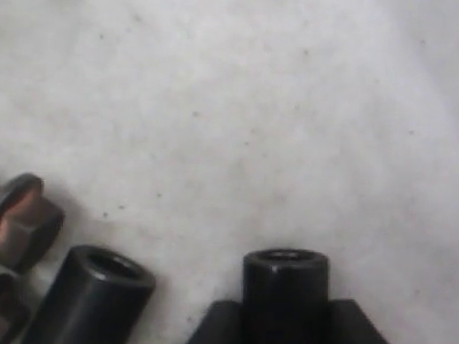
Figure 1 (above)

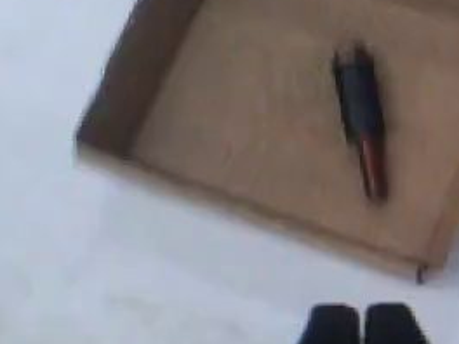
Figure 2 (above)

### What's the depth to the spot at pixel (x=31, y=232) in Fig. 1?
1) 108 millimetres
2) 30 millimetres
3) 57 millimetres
1) 108 millimetres

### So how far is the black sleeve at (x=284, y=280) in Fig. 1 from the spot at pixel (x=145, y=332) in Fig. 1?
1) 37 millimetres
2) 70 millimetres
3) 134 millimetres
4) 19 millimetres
1) 37 millimetres

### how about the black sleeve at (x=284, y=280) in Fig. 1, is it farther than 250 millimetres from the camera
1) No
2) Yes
1) No

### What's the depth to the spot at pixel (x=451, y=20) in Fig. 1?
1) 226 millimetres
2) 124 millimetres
2) 124 millimetres

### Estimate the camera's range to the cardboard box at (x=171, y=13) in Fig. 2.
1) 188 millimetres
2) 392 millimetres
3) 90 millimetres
2) 392 millimetres

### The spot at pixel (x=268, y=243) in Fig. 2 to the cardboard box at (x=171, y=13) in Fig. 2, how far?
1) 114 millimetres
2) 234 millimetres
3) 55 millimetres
1) 114 millimetres

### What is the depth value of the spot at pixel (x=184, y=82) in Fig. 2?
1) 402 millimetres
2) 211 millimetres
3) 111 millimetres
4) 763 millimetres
1) 402 millimetres

